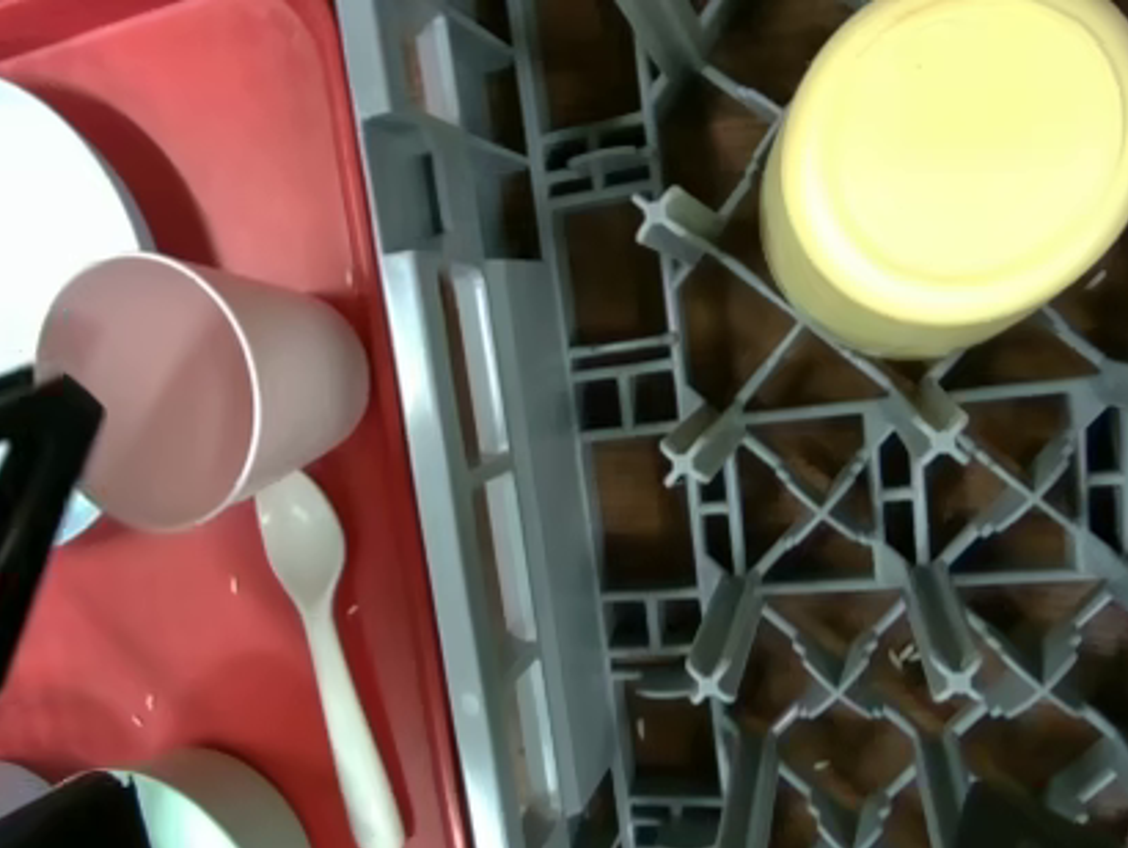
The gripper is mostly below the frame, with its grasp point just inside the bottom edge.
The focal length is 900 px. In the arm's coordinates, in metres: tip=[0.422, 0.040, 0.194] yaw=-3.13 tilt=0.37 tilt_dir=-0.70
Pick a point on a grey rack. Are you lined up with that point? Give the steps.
Grey rack: at (562, 642)
Where the gripper would land: (715, 500)
Gap right in the picture ≈ -0.038 m
Gap up in the picture ≈ -0.039 m
Picture right, in the arm's axes = (cos(yaw), sin(yaw)) = (cos(-3.13), sin(-3.13)) = (-1.000, -0.012)
Picture up, in the arm's axes = (-sin(yaw), cos(yaw)) = (0.012, -1.000)
Move = gap right * picture right + gap up * picture up = -0.038 * (-1.000, -0.012) + (-0.039) * (0.012, -1.000) = (0.038, 0.039) m
Goal = tip + move = (0.422, 0.040) + (0.038, 0.039) = (0.460, 0.079) m
Length of the move = sqrt(0.038^2 + 0.039^2) = 0.054 m
Lined up (within 0.02 m)? 0.054 >= 0.02, so no
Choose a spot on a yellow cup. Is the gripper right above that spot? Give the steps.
Yellow cup: at (961, 166)
Where the gripper would land: (715, 500)
Gap right in the picture ≈ 0.047 m
Gap up in the picture ≈ 0.077 m
Picture right, in the arm's axes = (cos(yaw), sin(yaw)) = (cos(-3.13), sin(-3.13)) = (-1.000, -0.012)
Picture up, in the arm's axes = (-sin(yaw), cos(yaw)) = (0.012, -1.000)
Move = gap right * picture right + gap up * picture up = 0.047 * (-1.000, -0.012) + 0.077 * (0.012, -1.000) = (-0.046, -0.078) m
Goal = tip + move = (0.422, 0.040) + (-0.046, -0.078) = (0.376, -0.038) m
Length of the move = sqrt((-0.046)^2 + (-0.078)^2) = 0.091 m
Lined up (within 0.02 m)? 0.091 >= 0.02, so no
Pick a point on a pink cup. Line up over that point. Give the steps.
Pink cup: at (196, 381)
Where the gripper would land: (715, 500)
Gap right in the picture ≈ -0.150 m
Gap up in the picture ≈ 0.034 m
Picture right, in the arm's axes = (cos(yaw), sin(yaw)) = (cos(-3.13), sin(-3.13)) = (-1.000, -0.012)
Picture up, in the arm's axes = (-sin(yaw), cos(yaw)) = (0.012, -1.000)
Move = gap right * picture right + gap up * picture up = -0.150 * (-1.000, -0.012) + 0.034 * (0.012, -1.000) = (0.150, -0.032) m
Goal = tip + move = (0.422, 0.040) + (0.150, -0.032) = (0.572, 0.008) m
Length of the move = sqrt(0.150^2 + (-0.032)^2) = 0.153 m
Lined up to begin with (within 0.02 m)? 0.153 >= 0.02, so no
